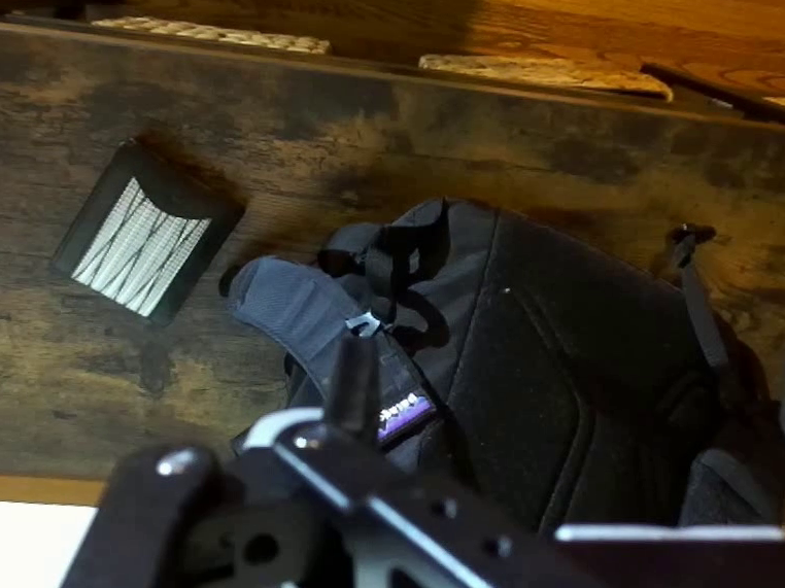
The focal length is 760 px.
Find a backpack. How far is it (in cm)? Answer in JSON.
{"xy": [570, 395], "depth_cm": 45.0}
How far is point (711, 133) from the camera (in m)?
0.554
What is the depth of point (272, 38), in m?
1.054
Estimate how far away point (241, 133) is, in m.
0.531
